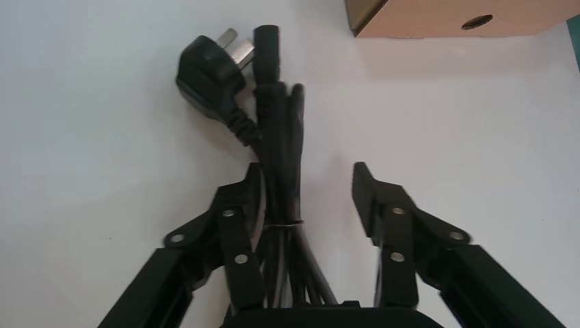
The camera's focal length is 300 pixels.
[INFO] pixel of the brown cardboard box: (438, 16)
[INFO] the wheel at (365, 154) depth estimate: not visible
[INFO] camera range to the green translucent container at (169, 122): no green translucent container in view
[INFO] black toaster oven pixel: black toaster oven not found
